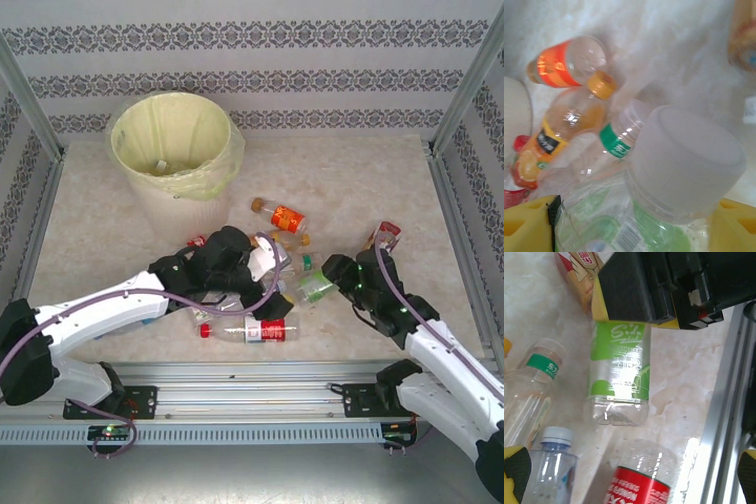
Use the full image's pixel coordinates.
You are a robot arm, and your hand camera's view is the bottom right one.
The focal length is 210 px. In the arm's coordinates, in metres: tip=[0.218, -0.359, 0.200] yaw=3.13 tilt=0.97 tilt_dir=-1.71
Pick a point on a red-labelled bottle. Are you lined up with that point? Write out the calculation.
Red-labelled bottle: at (638, 492)
Spot straight below the gripper: (605, 481)
Gap right in the picture ≈ 0.028 m
Gap up in the picture ≈ -0.012 m
Picture right, in the arm's axes = (cos(yaw), sin(yaw)) = (cos(3.13), sin(3.13)) = (-1.000, 0.012)
Picture up, in the arm's axes = (-sin(yaw), cos(yaw)) = (-0.012, -1.000)
Move = gap right × picture right + gap up × picture up = 0.028 × (-1.000, 0.012) + (-0.012) × (-0.012, -1.000) = (-0.028, 0.012) m
Target = tip + move = (0.218, -0.359) + (-0.028, 0.012) = (0.190, -0.347) m
Distance to move = √((-0.028)² + 0.012²) = 0.030 m
Lined up (within 0.02 m)? 0.030 ≥ 0.02, so no
